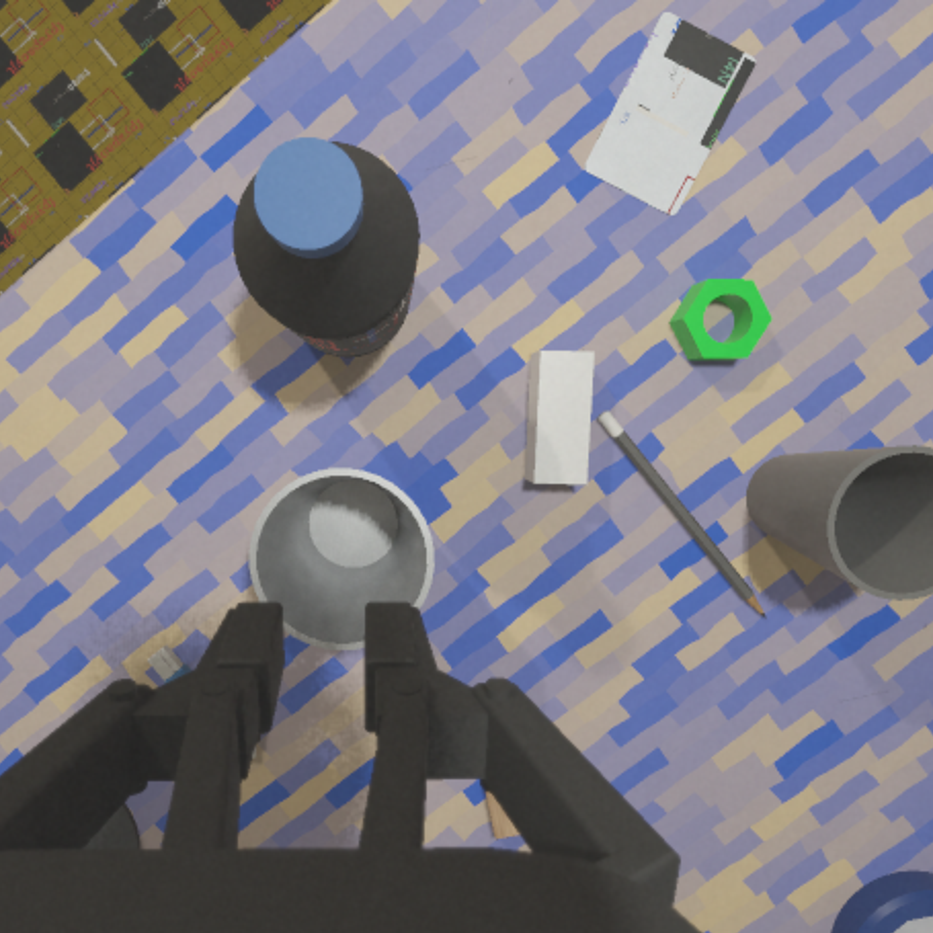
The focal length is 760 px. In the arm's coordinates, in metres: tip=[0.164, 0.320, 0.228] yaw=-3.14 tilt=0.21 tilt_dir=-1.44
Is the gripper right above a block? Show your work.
Block: at (558, 417)
Going straight down, the gripper lands at: (366, 492)
Error right in the picture ≈ 0.098 m
Error up in the picture ≈ 0.041 m
Picture right, in the arm's axes = (cos(yaw), sin(yaw)) = (cos(-3.14), sin(-3.14)) = (-1.000, -0.002)
Picture up, in the arm's axes = (-sin(yaw), cos(yaw)) = (0.002, -1.000)
Move = error right · picture right + error up · picture up = 0.098 · (-1.000, -0.002) + 0.041 · (0.002, -1.000) = (-0.098, -0.041) m
New position = tip + move = (0.164, 0.320) + (-0.098, -0.041) = (0.066, 0.279) m
Length of the move = √((-0.098)² + (-0.041)²) = 0.106 m
Lined up (within 0.02 m)? 0.106 ≥ 0.02, so no
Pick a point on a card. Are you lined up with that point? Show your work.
Card: at (669, 113)
Going straight down, the gripper lands at: (366, 492)
Error right in the picture ≈ 0.156 m
Error up in the picture ≈ 0.195 m
Picture right, in the arm's axes = (cos(yaw), sin(yaw)) = (cos(-3.14), sin(-3.14)) = (-1.000, -0.002)
Picture up, in the arm's axes = (-sin(yaw), cos(yaw)) = (0.002, -1.000)
Move = error right · picture right + error up · picture up = 0.156 · (-1.000, -0.002) + 0.195 · (0.002, -1.000) = (-0.156, -0.195) m
New position = tip + move = (0.164, 0.320) + (-0.156, -0.195) = (0.008, 0.125) m
Length of the move = √((-0.156)² + (-0.195)²) = 0.250 m
Lined up (within 0.02 m)? 0.250 ≥ 0.02, so no
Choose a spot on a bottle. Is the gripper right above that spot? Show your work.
Bottle: at (316, 224)
Going straight down, the gripper lands at: (366, 492)
Error right in the picture ≈ -0.007 m
Error up in the picture ≈ 0.098 m
Picture right, in the arm's axes = (cos(yaw), sin(yaw)) = (cos(-3.14), sin(-3.14)) = (-1.000, -0.002)
Picture up, in the arm's axes = (-sin(yaw), cos(yaw)) = (0.002, -1.000)
Move = error right · picture right + error up · picture up = -0.007 · (-1.000, -0.002) + 0.098 · (0.002, -1.000) = (0.007, -0.098) m
New position = tip + move = (0.164, 0.320) + (0.007, -0.098) = (0.171, 0.222) m
Length of the move = √(0.007² + (-0.098)²) = 0.098 m
Lined up (within 0.02 m)? 0.098 ≥ 0.02, so no
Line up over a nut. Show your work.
Nut: at (743, 318)
Going straight down, the gripper lands at: (366, 492)
Error right in the picture ≈ 0.195 m
Error up in the picture ≈ 0.091 m
Picture right, in the arm's axes = (cos(yaw), sin(yaw)) = (cos(-3.14), sin(-3.14)) = (-1.000, -0.002)
Picture up, in the arm's axes = (-sin(yaw), cos(yaw)) = (0.002, -1.000)
Move = error right · picture right + error up · picture up = 0.195 · (-1.000, -0.002) + 0.091 · (0.002, -1.000) = (-0.195, -0.091) m
New position = tip + move = (0.164, 0.320) + (-0.195, -0.091) = (-0.031, 0.229) m
Length of the move = √((-0.195)² + (-0.091)²) = 0.215 m
Lined up before moving (within 0.02 m)? 0.215 ≥ 0.02, so no
